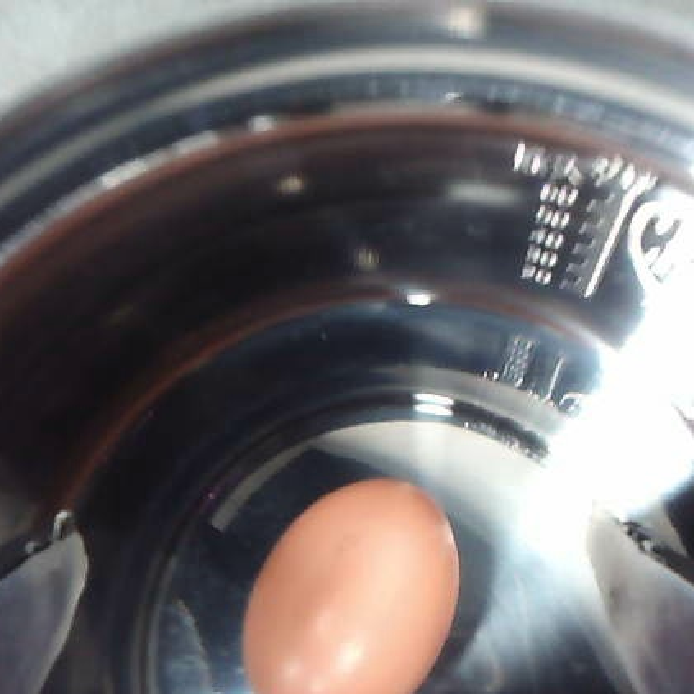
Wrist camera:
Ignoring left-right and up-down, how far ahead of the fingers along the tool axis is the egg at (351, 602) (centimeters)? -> 0.7 centimeters.
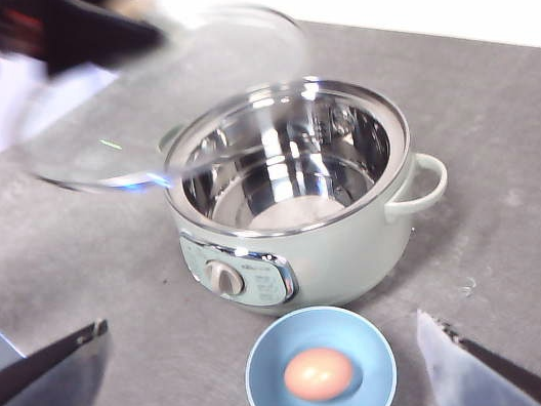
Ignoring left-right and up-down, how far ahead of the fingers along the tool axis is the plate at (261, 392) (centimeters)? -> 20.0 centimeters.
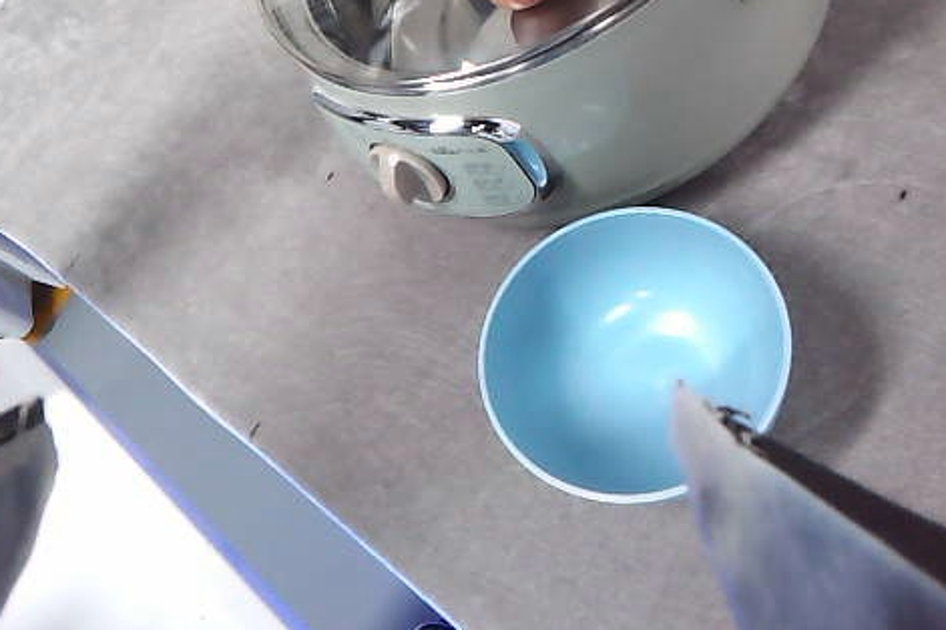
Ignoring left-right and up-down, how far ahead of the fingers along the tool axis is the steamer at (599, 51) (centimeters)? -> 21.6 centimeters.
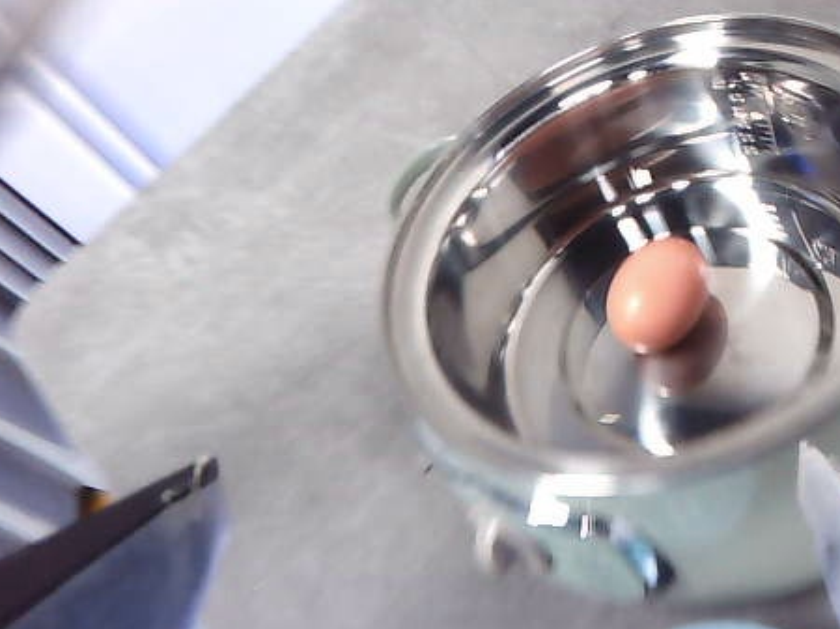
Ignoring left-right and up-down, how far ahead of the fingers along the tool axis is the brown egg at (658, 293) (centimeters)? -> 24.1 centimeters.
